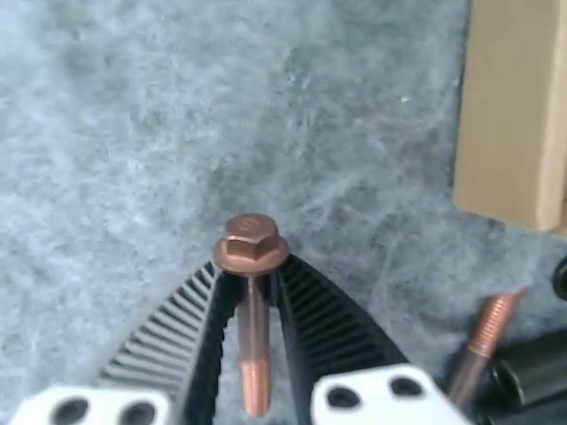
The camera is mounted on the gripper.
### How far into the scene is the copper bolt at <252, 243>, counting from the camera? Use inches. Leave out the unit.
4.1

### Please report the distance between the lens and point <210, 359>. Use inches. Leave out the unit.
3.6

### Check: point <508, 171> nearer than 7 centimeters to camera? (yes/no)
No

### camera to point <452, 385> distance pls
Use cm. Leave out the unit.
14.2

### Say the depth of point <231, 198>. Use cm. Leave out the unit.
13.1

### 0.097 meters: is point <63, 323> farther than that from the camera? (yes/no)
Yes

